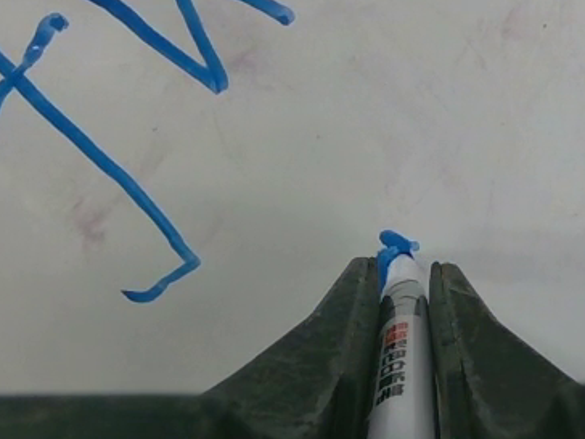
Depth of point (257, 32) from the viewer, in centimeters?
15.8 cm or so.
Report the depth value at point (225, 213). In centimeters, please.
It's 17.0 cm away.
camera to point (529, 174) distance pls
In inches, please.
It's 6.9 in away.
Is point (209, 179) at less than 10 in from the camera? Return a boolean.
true
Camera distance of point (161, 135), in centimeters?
It's 16.3 cm away.
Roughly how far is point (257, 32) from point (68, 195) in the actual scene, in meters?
Approximately 0.055 m.
